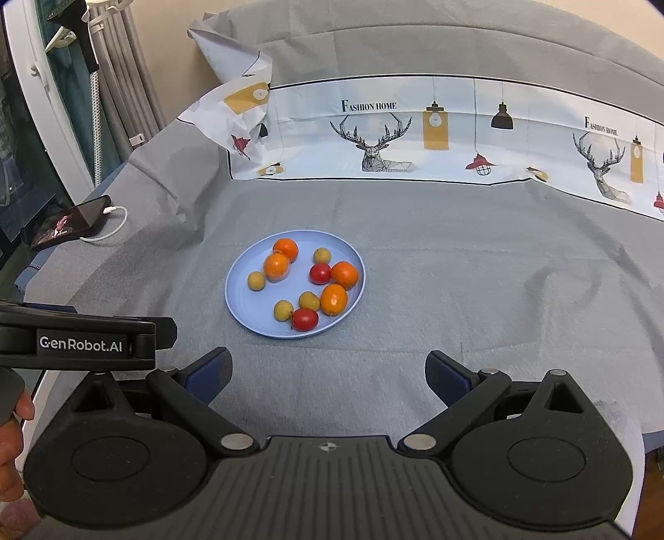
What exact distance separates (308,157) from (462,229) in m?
0.39

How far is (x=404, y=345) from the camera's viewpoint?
35.6cm

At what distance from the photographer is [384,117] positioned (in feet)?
2.10

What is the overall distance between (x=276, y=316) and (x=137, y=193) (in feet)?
0.95

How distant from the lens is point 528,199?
50.3 cm

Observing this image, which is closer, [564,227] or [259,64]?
[564,227]

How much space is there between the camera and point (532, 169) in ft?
1.84

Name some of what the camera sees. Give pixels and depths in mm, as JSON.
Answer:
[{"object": "printed cloth", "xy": [415, 133], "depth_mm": 646}]

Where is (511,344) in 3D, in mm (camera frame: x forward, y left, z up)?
(326, -221, -81)

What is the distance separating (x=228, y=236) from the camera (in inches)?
20.89

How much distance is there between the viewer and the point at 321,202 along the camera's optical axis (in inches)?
22.46

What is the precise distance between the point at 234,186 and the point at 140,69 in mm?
700

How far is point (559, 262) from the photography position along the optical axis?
1.326ft

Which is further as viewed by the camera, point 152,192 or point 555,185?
point 555,185

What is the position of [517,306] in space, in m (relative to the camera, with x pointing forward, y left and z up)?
(0.365, -0.255, -0.038)

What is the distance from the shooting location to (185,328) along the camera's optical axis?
15.81 inches

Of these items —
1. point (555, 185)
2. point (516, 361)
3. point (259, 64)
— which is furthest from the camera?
point (259, 64)

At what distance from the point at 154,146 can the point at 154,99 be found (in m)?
0.67
